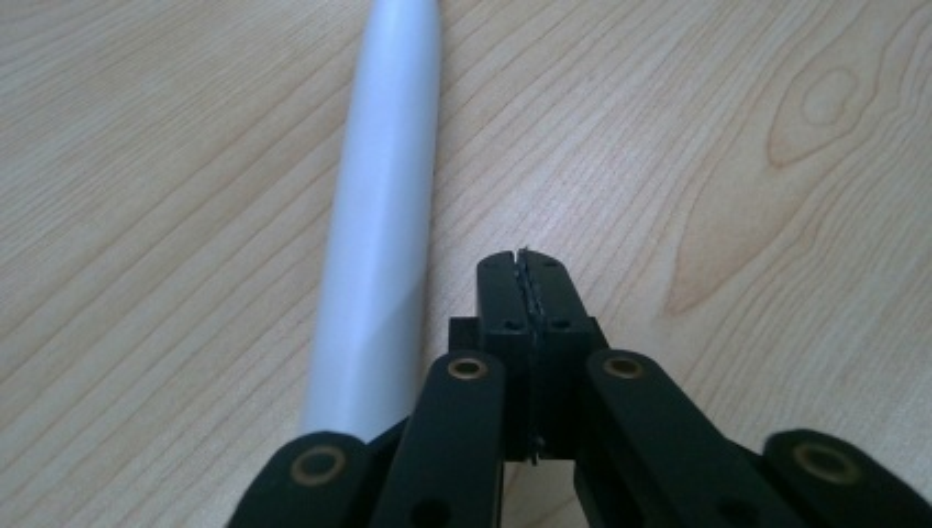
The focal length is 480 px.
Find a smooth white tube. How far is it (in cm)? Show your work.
Location: (370, 309)
Edge pixels: (331, 212), (427, 224)
Apparent span = √((427 − 331)² + (224 − 212)²) = 97 px
Real span ≈ 2.5 cm
Depth = focal length × real span / apparent span = 480 × 2.5 / 97 = 12.4 cm
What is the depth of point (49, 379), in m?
0.126
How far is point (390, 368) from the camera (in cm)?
11.2
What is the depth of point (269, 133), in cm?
14.9
